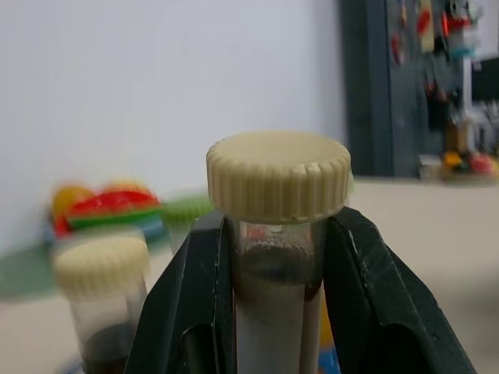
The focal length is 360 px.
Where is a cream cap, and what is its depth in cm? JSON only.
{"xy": [269, 177], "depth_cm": 6.8}
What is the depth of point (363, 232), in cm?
7.8
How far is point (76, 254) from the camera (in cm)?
13.0
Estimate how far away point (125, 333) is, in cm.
13.6
